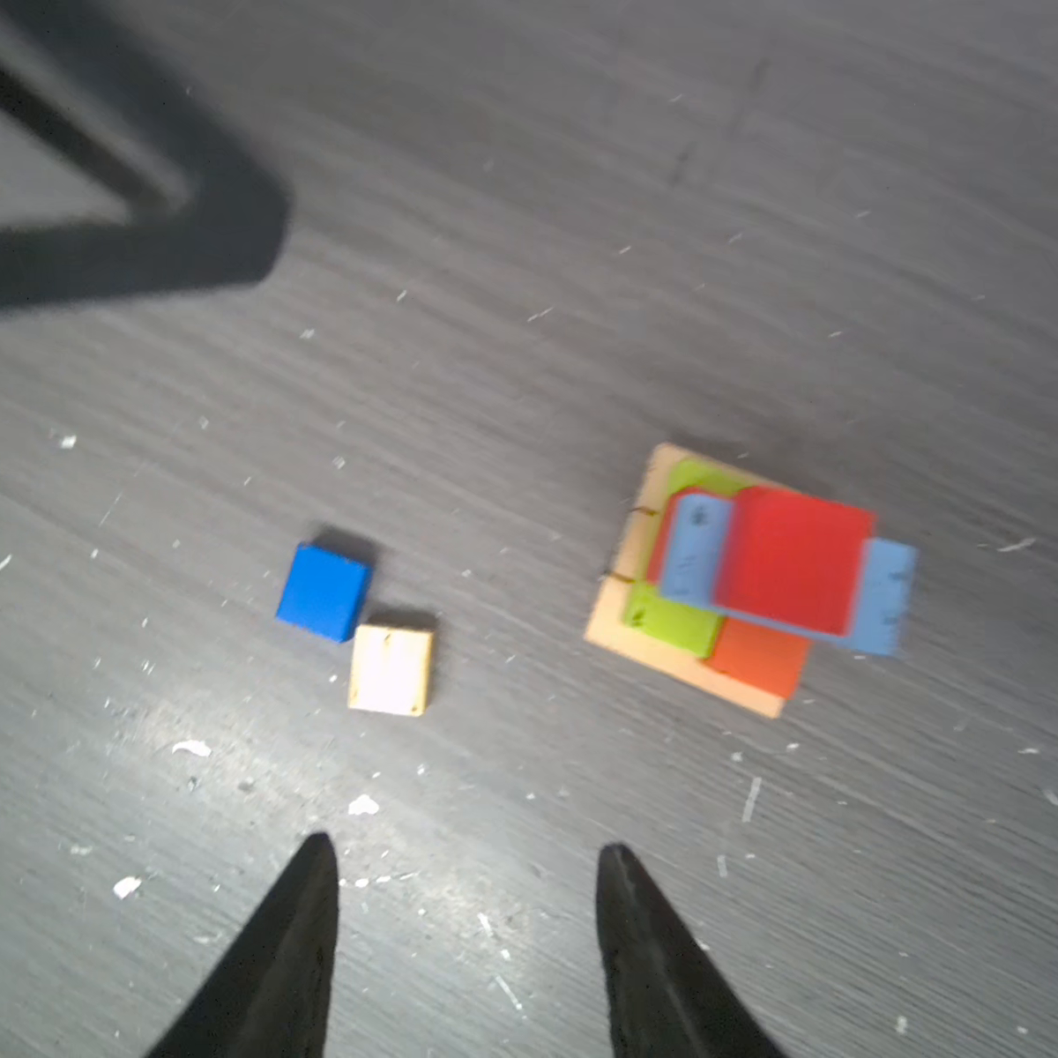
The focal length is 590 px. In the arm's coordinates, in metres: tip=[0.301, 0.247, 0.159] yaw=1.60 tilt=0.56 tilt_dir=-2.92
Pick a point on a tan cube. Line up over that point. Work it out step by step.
Tan cube: at (391, 651)
Going straight down, the gripper lands at: (512, 698)
Offset right in the picture ~ -0.046 m
Offset up in the picture ~ 0.018 m
Picture right, in the arm's axes = (cos(yaw), sin(yaw)) = (cos(1.60), sin(1.60)) = (-0.029, 1.000)
Picture up, in the arm's axes = (-sin(yaw), cos(yaw)) = (-1.000, -0.029)
Move = offset right * picture right + offset up * picture up = -0.046 * (-0.029, 1.000) + 0.018 * (-1.000, -0.029) = (-0.017, -0.047) m
Target = tip + move = (0.301, 0.247) + (-0.017, -0.047) = (0.284, 0.200) m
Length of the move = sqrt((-0.017)**2 + (-0.047)**2) = 0.050 m
Already lined up (within 0.02 m)? 0.050 >= 0.02, so no
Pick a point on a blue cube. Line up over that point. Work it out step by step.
Blue cube: at (325, 578)
Going straight down, the gripper lands at: (512, 698)
Offset right in the picture ~ -0.071 m
Offset up in the picture ~ 0.045 m
Picture right, in the arm's axes = (cos(yaw), sin(yaw)) = (cos(1.60), sin(1.60)) = (-0.029, 1.000)
Picture up, in the arm's axes = (-sin(yaw), cos(yaw)) = (-1.000, -0.029)
Move = offset right * picture right + offset up * picture up = -0.071 * (-0.029, 1.000) + 0.045 * (-1.000, -0.029) = (-0.043, -0.072) m
Target = tip + move = (0.301, 0.247) + (-0.043, -0.072) = (0.258, 0.175) m
Length of the move = sqrt((-0.043)**2 + (-0.072)**2) = 0.084 m
Already lined up (within 0.02 m)? 0.084 >= 0.02, so no
